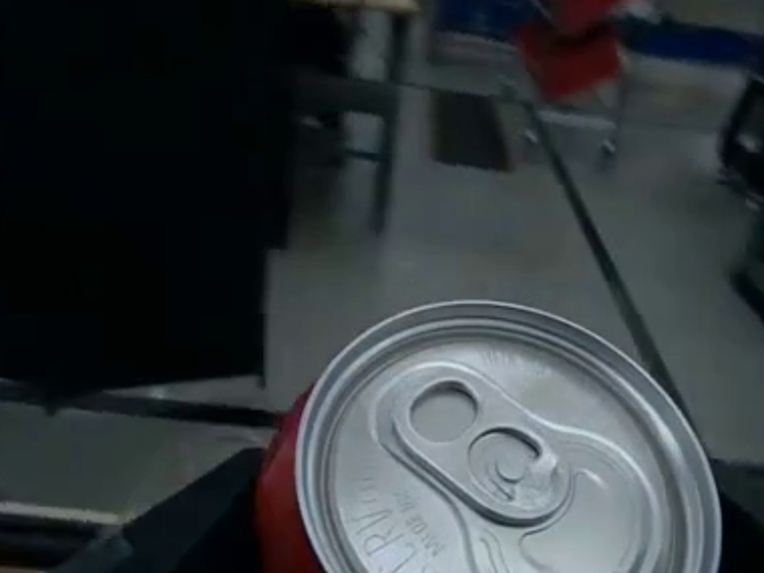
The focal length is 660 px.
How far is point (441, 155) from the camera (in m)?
3.369
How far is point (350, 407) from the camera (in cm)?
9.0
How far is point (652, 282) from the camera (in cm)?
254.9
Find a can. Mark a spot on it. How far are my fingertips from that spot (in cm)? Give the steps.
Where the fingertips would meet: at (460, 468), depth: about 10.9 cm
Can: at (487, 501), depth: about 8.2 cm
Ahead = object depth - fingertip depth = 8.2 - 10.9 = -2.7 cm
Right of the fingertips: about 0.1 cm
Down from the fingertips: about 0.0 cm
Total distance = sqrt(ahead^2 + right^2 + down^2) = sqrt((-2.7)^2 + 0.1^2 + 0.0^2) = 2.7 cm
